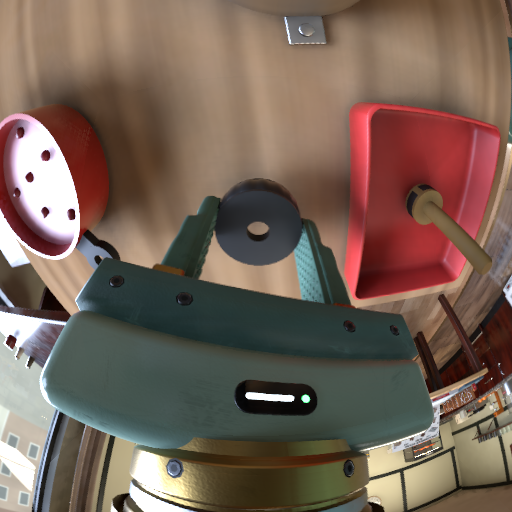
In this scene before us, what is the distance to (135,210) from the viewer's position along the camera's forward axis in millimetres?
179

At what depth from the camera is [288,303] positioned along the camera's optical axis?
0.222ft

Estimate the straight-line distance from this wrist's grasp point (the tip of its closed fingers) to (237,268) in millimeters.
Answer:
77

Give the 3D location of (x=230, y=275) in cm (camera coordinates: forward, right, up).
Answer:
(22.2, -2.5, -1.9)

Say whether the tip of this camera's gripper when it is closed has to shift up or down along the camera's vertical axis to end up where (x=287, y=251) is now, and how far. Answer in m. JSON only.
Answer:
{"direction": "down", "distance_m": 0.021}

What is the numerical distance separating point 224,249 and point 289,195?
0.054 m

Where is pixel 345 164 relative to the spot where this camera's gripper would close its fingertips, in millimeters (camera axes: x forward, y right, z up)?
(1, 64, 44)

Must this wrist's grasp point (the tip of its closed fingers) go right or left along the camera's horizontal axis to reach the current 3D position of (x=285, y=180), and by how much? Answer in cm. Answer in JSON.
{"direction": "right", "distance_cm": 2.0}

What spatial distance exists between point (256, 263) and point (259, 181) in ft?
0.179

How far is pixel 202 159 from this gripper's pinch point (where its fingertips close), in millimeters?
61

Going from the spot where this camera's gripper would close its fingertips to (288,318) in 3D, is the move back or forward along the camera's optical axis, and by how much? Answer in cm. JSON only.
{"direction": "back", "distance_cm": 8.8}

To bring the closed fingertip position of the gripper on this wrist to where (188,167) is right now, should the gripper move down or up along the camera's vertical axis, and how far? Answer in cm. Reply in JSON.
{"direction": "up", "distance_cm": 4.2}

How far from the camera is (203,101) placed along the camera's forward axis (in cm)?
12.7

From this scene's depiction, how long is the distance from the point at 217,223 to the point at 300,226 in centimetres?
5.0

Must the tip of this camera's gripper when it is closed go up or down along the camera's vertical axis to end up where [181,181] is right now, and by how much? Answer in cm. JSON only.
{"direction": "up", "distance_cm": 3.3}

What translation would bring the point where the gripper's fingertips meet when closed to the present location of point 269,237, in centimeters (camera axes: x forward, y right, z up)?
(-0.9, 0.7, -1.2)

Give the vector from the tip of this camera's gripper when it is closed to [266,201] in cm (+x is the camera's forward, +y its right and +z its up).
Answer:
(-2.4, 0.4, 0.7)

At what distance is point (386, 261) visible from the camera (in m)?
0.201

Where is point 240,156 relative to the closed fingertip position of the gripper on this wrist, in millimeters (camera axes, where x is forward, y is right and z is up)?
(1, -13, 47)

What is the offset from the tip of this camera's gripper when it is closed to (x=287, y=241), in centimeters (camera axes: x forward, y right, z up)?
(-0.8, 1.8, -1.5)
